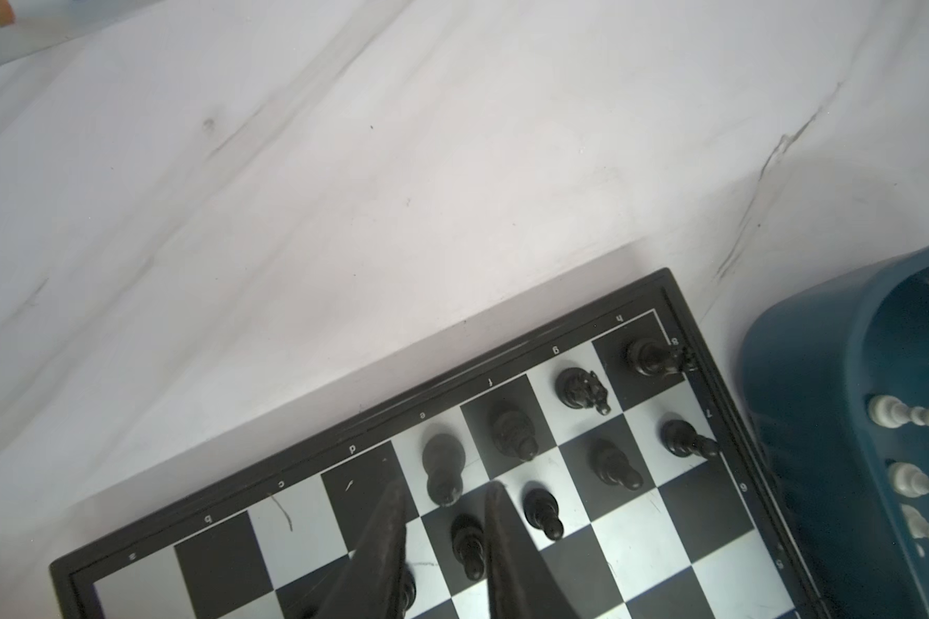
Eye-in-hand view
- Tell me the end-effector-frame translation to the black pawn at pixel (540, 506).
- Right 4.3 cm; down 5.7 cm; forward 4.0 cm
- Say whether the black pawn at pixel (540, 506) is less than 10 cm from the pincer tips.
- Yes
